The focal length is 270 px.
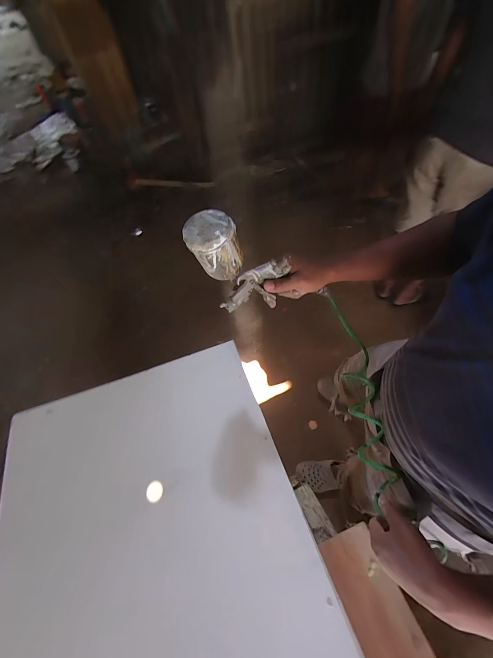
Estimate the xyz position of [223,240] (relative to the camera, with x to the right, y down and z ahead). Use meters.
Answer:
(-0.035, -0.133, 0.402)

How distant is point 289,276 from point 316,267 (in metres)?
0.050

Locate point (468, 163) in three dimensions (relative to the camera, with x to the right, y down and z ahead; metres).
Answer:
(0.812, -0.605, 0.980)

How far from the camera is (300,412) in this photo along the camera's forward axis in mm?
1385

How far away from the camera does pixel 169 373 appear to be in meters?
0.666

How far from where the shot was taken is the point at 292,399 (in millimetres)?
1428

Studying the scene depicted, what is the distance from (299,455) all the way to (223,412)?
2.558 feet

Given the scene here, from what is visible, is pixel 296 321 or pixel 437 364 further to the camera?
pixel 296 321

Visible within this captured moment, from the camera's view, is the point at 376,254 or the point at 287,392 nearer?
the point at 376,254

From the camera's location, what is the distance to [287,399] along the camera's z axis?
1426 millimetres

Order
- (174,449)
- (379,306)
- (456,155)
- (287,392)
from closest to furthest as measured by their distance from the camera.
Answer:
(174,449) < (456,155) < (287,392) < (379,306)

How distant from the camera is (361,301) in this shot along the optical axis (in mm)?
1611

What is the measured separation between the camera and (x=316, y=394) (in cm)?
142.6

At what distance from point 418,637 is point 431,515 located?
22.7 centimetres

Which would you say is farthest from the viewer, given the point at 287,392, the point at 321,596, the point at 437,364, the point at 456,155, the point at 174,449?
the point at 287,392

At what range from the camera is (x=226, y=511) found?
54.2cm

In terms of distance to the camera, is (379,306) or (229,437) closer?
(229,437)

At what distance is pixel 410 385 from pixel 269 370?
3.701ft

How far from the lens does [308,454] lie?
1247 mm

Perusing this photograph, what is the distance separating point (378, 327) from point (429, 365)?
152.8cm

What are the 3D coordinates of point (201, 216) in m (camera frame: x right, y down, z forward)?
(-0.070, -0.174, 0.417)

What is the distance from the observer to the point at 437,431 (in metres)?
0.313

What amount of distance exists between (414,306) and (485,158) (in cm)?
84.8
